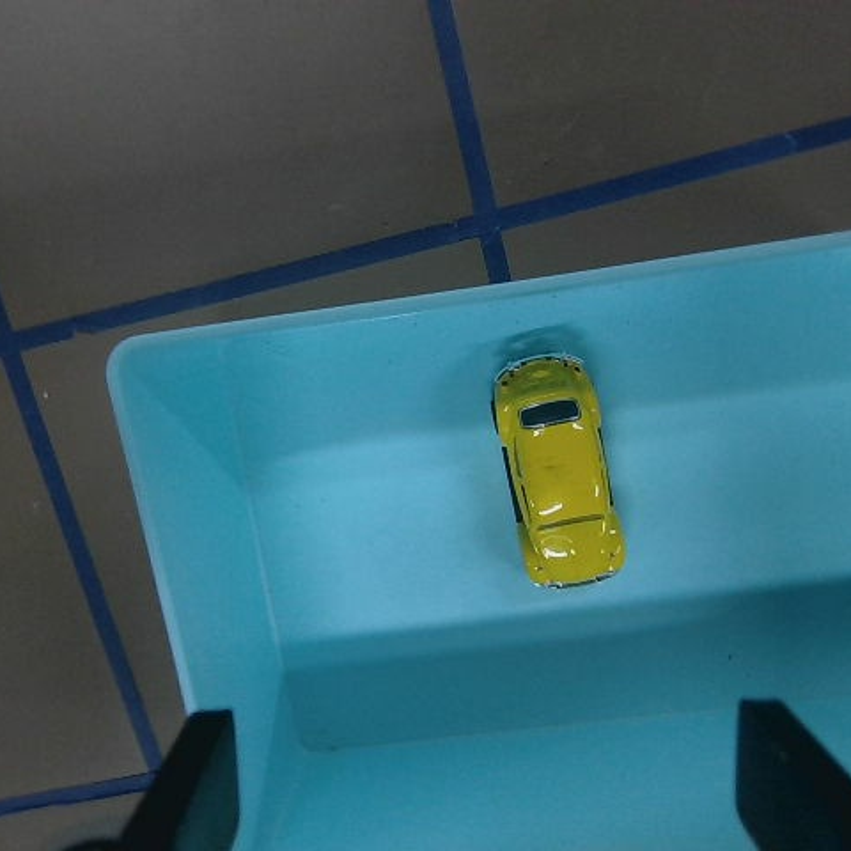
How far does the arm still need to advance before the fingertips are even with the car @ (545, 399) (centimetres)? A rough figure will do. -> Around 20 cm
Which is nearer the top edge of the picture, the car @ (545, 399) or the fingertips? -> The car @ (545, 399)
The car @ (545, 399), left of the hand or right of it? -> Right
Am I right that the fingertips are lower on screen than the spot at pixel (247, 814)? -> No
